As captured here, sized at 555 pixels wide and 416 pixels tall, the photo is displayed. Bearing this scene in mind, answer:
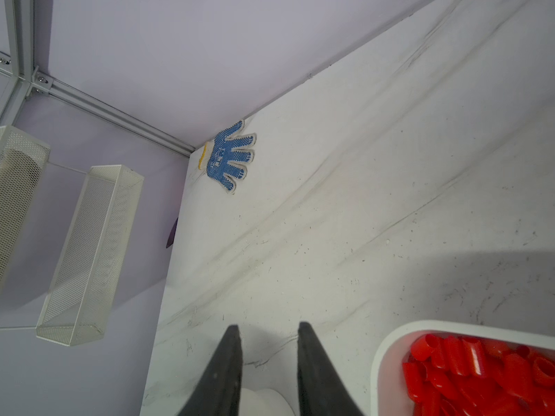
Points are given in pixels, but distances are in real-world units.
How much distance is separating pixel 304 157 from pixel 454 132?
0.191m

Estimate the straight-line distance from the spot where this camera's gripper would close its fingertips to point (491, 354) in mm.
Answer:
183

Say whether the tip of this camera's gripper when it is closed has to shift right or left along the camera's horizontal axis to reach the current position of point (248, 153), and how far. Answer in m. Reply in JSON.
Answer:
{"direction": "left", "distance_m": 0.058}

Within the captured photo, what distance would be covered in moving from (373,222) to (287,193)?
0.149 metres

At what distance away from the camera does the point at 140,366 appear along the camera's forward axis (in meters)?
0.598

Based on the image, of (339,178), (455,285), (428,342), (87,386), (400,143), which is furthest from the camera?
(87,386)

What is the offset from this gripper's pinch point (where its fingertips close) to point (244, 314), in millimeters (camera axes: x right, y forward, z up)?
(-51, 289, -115)

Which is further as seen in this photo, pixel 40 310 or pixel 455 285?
pixel 40 310

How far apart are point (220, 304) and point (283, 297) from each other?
0.156 meters

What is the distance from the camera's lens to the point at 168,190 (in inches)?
27.75

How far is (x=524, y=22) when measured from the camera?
22.7cm

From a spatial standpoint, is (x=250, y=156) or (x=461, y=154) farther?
(x=250, y=156)

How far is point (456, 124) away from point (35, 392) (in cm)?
83.3

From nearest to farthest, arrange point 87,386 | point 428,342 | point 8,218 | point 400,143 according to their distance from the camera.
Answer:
point 428,342 → point 400,143 → point 8,218 → point 87,386

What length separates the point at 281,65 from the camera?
43.4 cm

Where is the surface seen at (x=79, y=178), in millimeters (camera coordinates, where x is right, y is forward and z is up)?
(-484, 542, 68)

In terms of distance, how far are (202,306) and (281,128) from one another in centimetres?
36.7

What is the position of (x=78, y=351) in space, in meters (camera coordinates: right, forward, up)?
(-0.456, 0.515, -0.306)

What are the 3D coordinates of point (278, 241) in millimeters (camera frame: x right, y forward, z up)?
(0, 373, -50)

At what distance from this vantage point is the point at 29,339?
459mm

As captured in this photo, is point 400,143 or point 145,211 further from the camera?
point 145,211

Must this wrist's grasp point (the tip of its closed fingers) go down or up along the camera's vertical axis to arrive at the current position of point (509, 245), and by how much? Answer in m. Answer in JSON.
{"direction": "up", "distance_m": 0.020}

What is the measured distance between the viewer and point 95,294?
43.2 cm

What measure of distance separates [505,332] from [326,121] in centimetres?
29.9

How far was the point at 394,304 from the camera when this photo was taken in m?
0.244

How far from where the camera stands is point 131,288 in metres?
0.604

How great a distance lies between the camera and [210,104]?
55.1 cm
